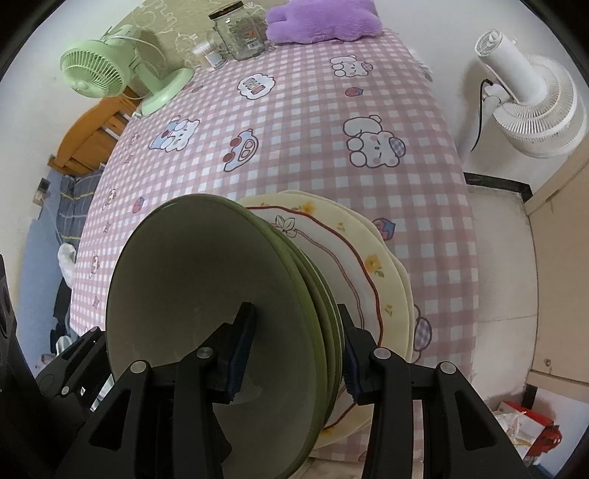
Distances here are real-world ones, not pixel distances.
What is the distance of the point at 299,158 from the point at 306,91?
0.13m

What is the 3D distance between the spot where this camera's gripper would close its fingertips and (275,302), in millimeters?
32

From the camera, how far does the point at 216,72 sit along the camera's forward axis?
0.36 meters

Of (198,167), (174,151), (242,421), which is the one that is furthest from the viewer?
(174,151)

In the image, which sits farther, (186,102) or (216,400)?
(186,102)

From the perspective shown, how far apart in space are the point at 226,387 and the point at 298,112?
295mm

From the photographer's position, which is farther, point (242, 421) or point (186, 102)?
point (186, 102)

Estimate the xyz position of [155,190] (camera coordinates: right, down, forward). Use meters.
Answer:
(-0.211, -0.096, 0.296)

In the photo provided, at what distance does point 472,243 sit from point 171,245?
23.0 centimetres

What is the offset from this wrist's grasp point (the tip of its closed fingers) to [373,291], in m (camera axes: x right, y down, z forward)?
(0.050, -0.012, 0.007)

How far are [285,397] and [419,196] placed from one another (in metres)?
0.20

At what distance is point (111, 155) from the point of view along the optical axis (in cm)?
41.9

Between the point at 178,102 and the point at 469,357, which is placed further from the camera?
the point at 178,102

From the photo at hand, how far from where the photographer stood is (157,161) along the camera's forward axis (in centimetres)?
31.7

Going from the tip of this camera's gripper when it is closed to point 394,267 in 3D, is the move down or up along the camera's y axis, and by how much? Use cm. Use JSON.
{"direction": "up", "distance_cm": 2.7}

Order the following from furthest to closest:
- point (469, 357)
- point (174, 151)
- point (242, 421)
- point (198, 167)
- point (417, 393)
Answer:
1. point (174, 151)
2. point (198, 167)
3. point (469, 357)
4. point (242, 421)
5. point (417, 393)

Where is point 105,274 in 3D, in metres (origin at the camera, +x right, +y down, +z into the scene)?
(-0.327, 0.037, 0.296)

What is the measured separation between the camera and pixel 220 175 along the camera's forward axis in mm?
259

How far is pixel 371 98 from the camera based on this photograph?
22.8cm

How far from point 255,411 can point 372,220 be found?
0.17m

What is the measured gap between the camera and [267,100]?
277 mm

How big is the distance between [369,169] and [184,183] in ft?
0.78

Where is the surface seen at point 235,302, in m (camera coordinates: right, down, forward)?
(-0.031, 0.027, 0.117)

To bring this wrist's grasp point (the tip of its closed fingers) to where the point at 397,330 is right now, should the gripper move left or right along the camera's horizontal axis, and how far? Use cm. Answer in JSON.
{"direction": "right", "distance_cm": 6.5}

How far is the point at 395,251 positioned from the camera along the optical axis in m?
0.18

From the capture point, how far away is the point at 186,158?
0.957ft

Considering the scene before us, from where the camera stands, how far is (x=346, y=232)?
153 mm
